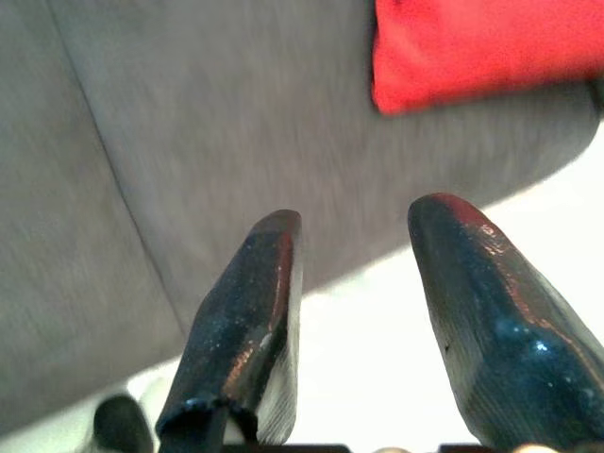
The spot at pixel column 108, row 68 — depth? Reply in plain English. Answer: It's about 25.7 centimeters away.
The spot at pixel column 176, row 256 to the spot at pixel column 334, row 151, how far? Reply in plain English. Answer: My estimate is 14.5 centimeters.
Work out how far the spot at pixel column 334, row 151 is from the camera's viewpoint. Reply in plain English. Answer: Estimated at 30.3 centimeters.
From where this photo was taken, how far away is the spot at pixel column 417, row 36? Reply in plain English. Answer: Somewhere near 27.3 centimeters.
How far from the camera would you say the spot at pixel column 176, row 256 is? Reply in plain English. Answer: Depth: 27.2 centimeters.
From the viewpoint of this shot, is the spot at pixel column 180, row 27 under 70 centimeters away? Answer: yes
